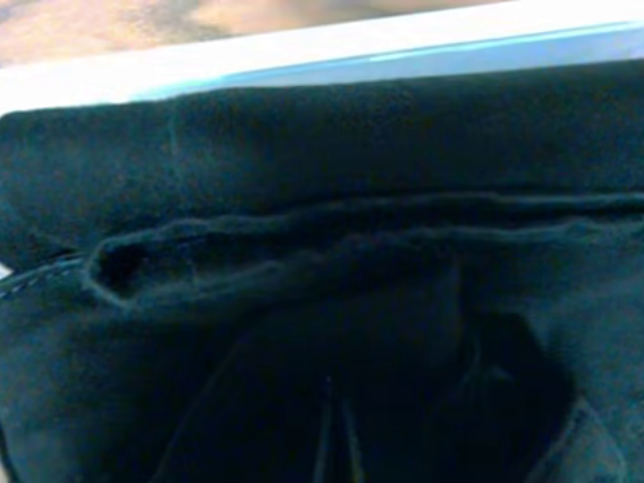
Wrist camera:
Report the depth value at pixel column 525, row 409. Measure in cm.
About 17.4 cm.
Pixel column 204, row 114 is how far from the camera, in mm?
About 166 mm.
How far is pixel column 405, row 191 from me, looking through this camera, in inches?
About 7.0 in.
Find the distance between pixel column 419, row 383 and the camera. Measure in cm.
About 16.9 cm.
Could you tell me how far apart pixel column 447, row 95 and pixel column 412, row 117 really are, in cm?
About 1.5 cm.
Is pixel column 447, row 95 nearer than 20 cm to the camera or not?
Yes.
